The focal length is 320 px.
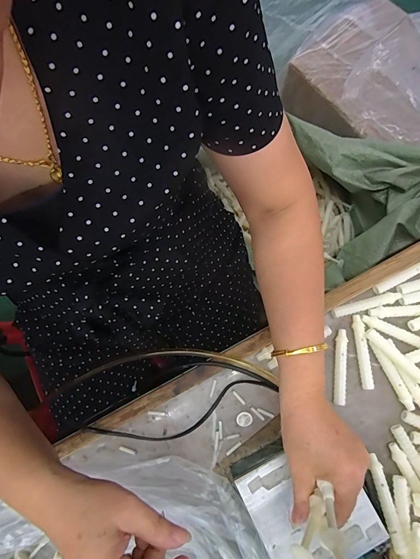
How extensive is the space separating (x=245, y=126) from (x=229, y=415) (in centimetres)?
33.3

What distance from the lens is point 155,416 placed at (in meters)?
0.401

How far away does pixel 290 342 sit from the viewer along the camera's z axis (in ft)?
1.059

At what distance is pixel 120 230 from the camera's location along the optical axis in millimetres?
224

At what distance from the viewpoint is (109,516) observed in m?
0.244

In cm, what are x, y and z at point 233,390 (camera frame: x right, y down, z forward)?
(3.1, 14.4, 40.9)

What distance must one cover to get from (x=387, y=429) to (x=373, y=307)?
153 mm

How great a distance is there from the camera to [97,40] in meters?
0.174

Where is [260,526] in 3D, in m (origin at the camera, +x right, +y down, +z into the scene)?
(0.053, 0.261, 0.333)

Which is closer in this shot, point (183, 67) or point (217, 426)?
point (183, 67)

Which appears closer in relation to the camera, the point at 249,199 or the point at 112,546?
the point at 112,546

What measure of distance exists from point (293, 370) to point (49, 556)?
361 millimetres

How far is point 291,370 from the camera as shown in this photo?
315mm

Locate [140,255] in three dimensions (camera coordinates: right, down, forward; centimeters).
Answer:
(-7.5, -2.6, 34.1)

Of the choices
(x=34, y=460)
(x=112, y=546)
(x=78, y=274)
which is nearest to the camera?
(x=112, y=546)

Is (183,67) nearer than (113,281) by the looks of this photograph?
Yes

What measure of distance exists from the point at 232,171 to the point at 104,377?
0.370m

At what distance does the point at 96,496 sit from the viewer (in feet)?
0.823

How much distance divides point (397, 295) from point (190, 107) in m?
0.375

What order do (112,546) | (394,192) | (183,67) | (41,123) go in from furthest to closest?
(394,192) > (112,546) > (41,123) > (183,67)

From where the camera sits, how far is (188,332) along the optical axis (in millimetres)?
524

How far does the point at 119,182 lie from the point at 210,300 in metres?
0.310

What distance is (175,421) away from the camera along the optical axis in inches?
15.81
